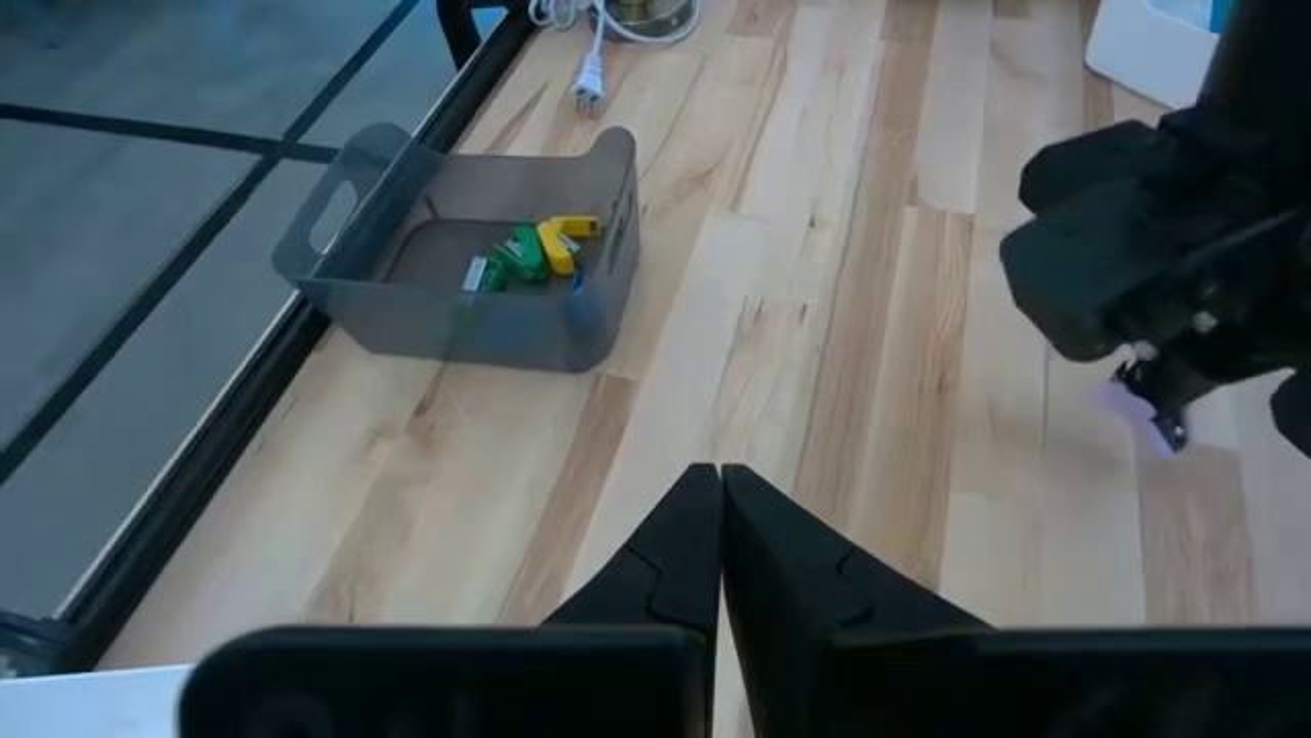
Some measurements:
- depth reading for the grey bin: 487 mm.
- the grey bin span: 210 mm.
